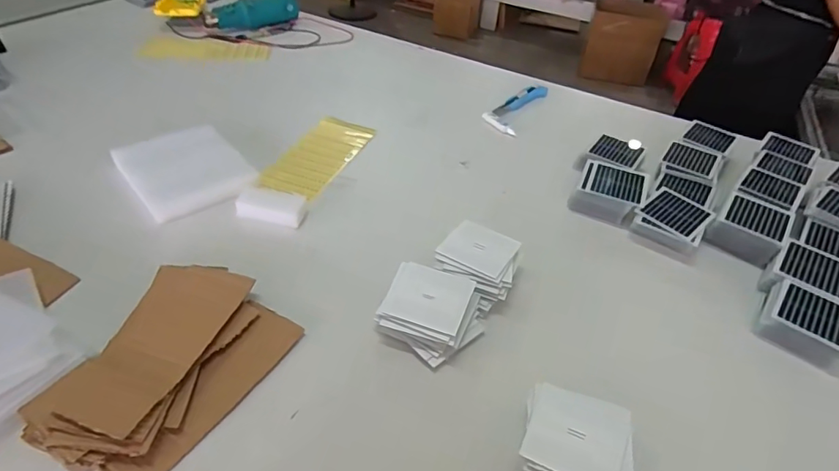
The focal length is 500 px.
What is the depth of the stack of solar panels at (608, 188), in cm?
82.6
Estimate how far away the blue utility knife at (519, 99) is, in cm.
110.5
